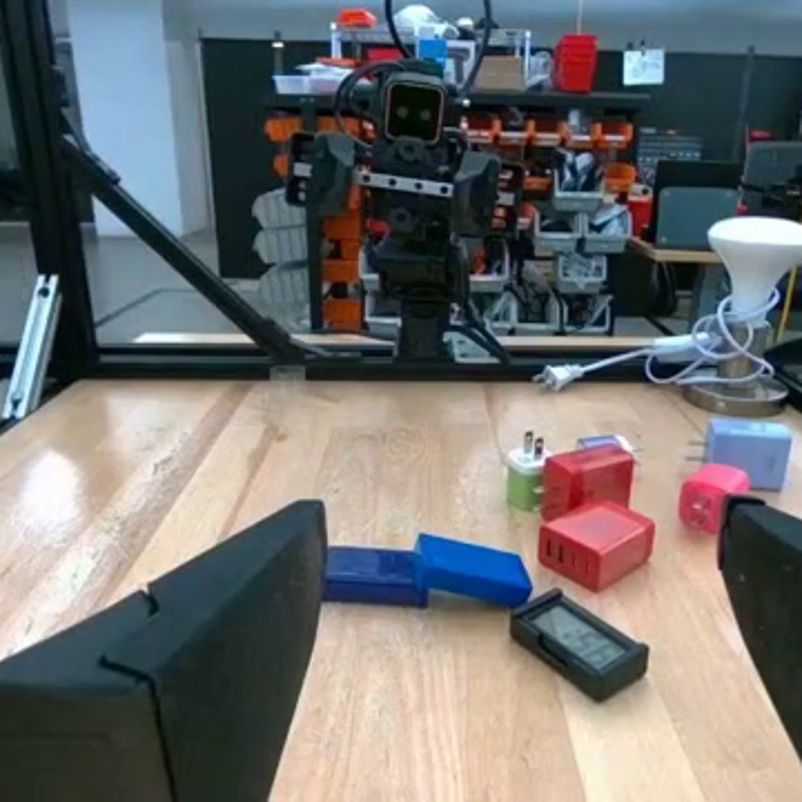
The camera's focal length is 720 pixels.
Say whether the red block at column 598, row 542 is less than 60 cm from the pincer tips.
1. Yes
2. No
1
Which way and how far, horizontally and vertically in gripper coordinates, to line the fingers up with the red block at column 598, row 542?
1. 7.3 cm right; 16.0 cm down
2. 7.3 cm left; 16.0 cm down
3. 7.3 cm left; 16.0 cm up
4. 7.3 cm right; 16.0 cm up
1
